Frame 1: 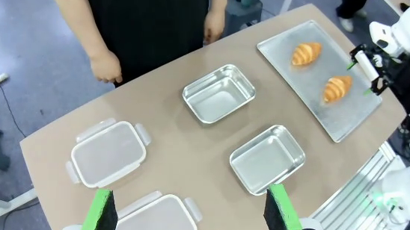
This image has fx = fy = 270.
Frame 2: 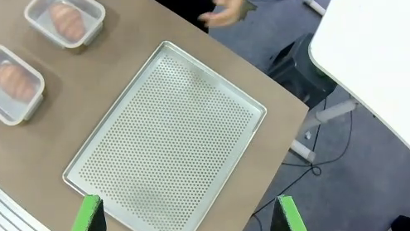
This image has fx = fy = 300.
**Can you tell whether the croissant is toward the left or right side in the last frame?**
Left

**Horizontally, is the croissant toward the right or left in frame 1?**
Right

